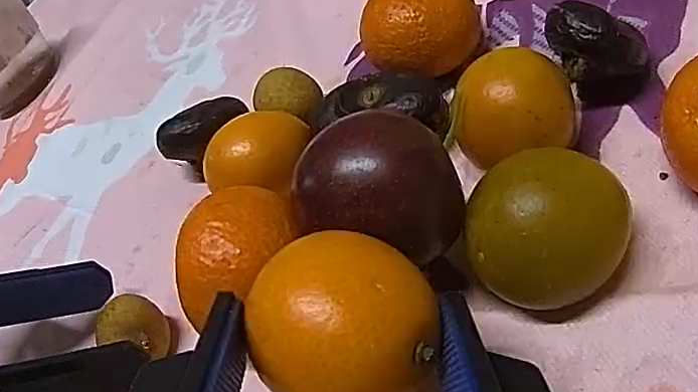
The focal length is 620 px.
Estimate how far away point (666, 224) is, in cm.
14.4
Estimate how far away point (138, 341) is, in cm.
17.7
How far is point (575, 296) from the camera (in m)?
0.131
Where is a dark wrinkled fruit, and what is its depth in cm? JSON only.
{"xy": [184, 137], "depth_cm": 23.5}
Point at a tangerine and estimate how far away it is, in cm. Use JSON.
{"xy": [340, 319], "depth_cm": 10.6}
